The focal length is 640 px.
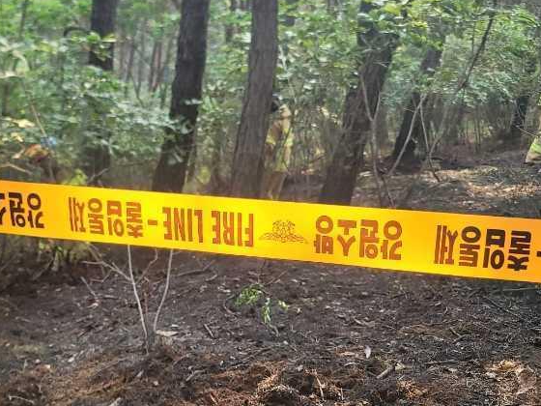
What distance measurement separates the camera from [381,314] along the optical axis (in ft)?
13.6

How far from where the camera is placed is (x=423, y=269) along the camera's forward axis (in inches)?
81.6

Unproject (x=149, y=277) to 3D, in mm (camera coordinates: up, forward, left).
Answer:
(-625, 5234, 1013)

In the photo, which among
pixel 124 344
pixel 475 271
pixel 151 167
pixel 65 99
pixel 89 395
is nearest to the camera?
pixel 475 271

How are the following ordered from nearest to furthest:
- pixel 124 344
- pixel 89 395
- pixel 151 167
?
1. pixel 89 395
2. pixel 124 344
3. pixel 151 167

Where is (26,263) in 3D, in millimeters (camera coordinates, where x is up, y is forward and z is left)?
(-533, 5474, 2156)

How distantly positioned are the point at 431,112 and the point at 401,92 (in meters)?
0.54

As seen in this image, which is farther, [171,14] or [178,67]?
[171,14]

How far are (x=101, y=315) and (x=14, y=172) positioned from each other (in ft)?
4.84

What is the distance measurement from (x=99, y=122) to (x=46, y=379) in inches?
94.4

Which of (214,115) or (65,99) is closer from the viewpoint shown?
(65,99)

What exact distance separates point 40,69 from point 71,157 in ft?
2.68

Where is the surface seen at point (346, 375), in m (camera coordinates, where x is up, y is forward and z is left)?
(-0.88, 3.25, -0.38)

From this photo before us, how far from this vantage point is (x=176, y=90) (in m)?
6.11

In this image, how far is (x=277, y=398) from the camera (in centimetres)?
300

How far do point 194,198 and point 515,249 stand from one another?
1036 mm

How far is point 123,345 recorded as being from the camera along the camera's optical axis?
160 inches

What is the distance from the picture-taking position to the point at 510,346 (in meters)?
3.51

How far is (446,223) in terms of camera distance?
81.1 inches

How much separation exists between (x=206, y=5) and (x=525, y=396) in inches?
178

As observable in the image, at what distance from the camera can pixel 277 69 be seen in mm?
6111

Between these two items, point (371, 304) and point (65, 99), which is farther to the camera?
point (65, 99)

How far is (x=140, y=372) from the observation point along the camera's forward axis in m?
3.47
